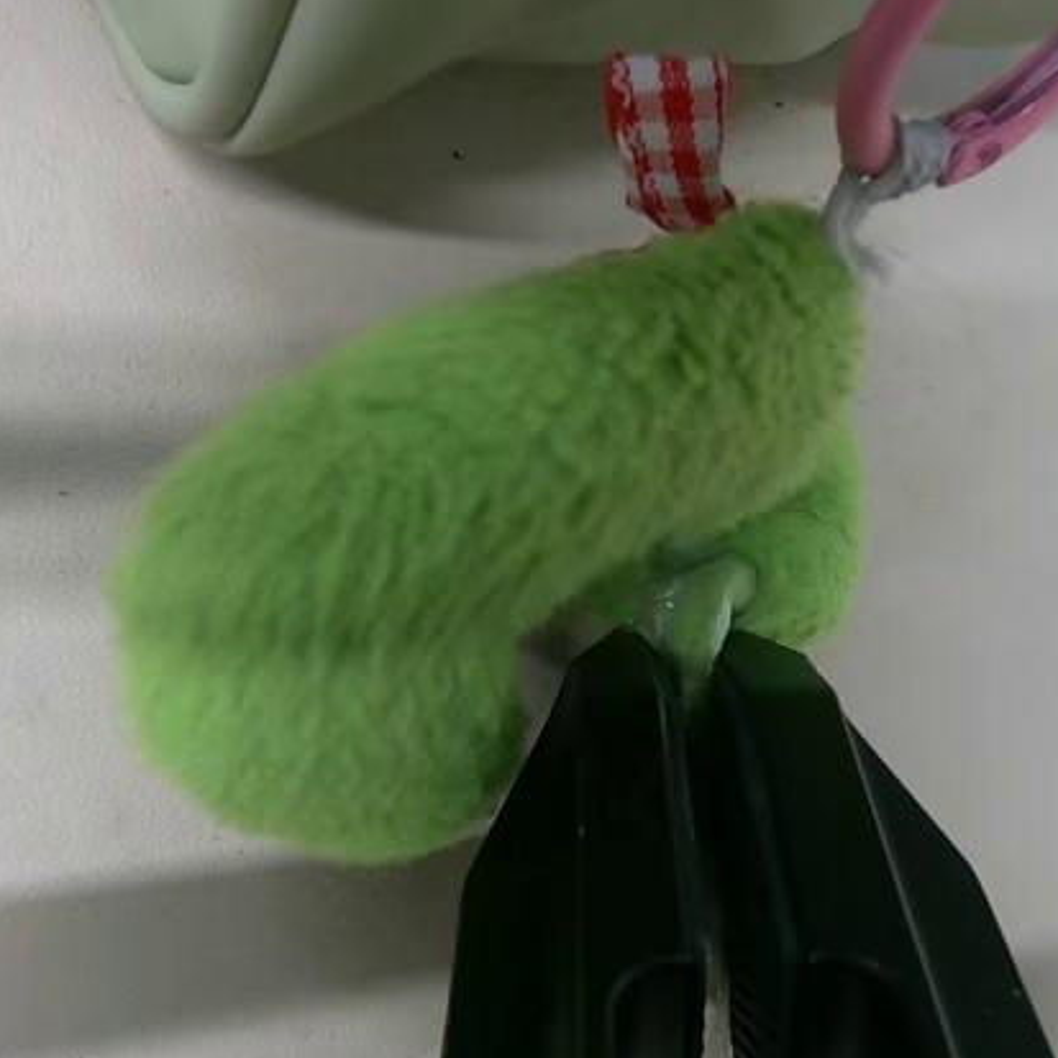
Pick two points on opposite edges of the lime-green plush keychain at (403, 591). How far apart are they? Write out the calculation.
Actual size ≈ 6.2 cm
Opposite edges: (142, 738), (862, 335)
Apparent size = √((862 − 142)² + (738 − 335)²) = 825 px
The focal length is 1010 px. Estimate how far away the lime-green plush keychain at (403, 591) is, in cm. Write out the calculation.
Depth = focal length × actual size ÷ apparent size = 1010 × 6.2 ÷ 825 = 7.6 cm
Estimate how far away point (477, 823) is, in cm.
8.3
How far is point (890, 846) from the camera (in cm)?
6.8
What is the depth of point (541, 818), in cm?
6.7
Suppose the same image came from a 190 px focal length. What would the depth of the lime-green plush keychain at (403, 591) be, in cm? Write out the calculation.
Depth = focal length × actual size ÷ apparent size = 190 × 6.2 ÷ 825 = 1.4 cm
